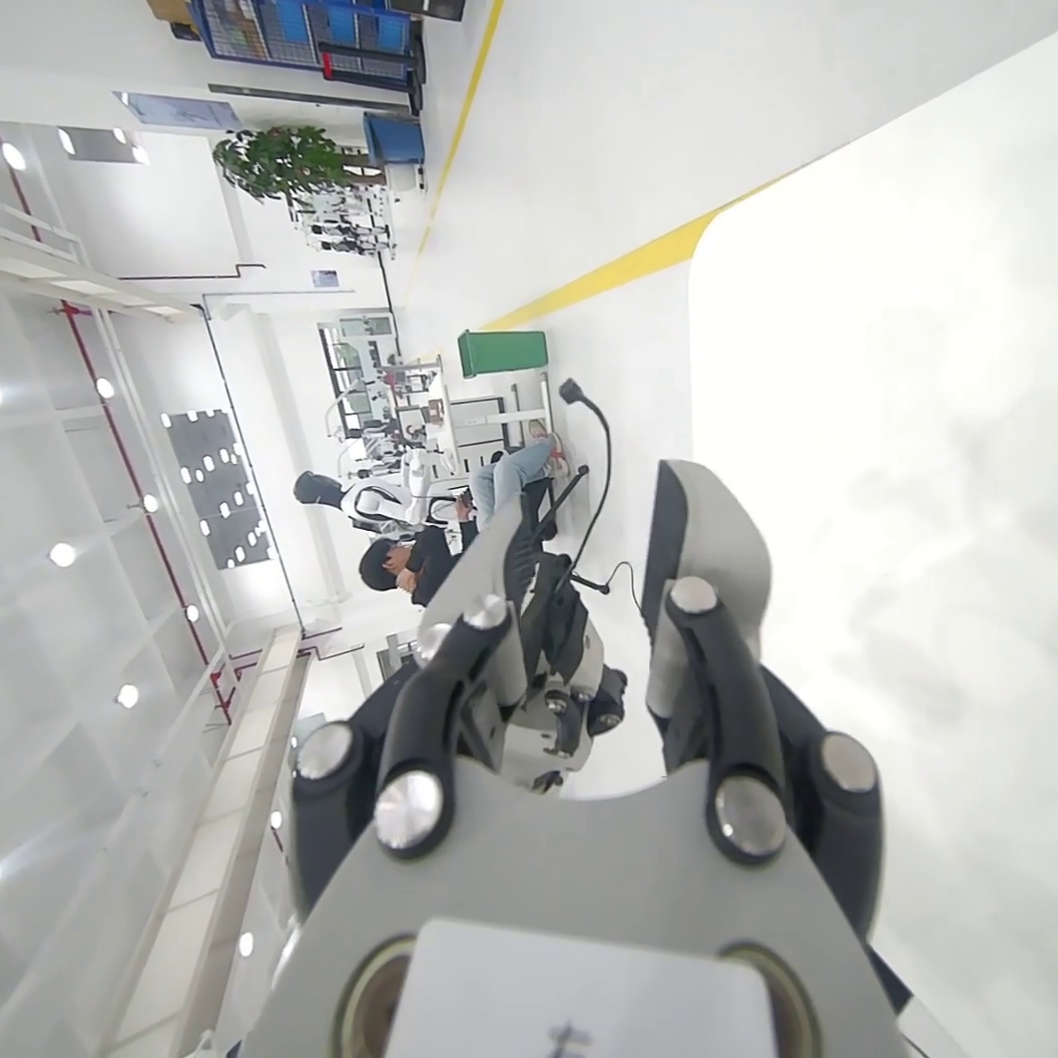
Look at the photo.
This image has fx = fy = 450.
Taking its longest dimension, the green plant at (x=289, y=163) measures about 1.020 m.
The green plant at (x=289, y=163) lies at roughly 4.017 m from the camera.
